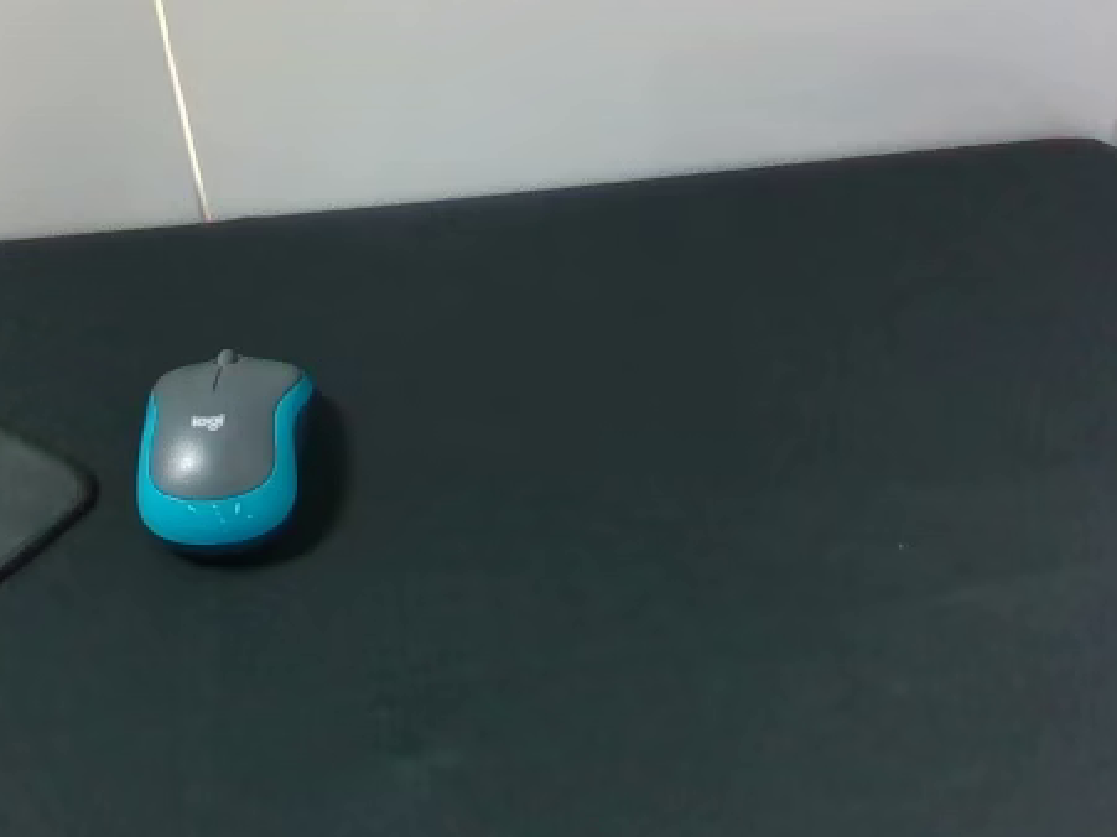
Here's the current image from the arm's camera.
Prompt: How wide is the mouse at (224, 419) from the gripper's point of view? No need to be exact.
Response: about 2 in

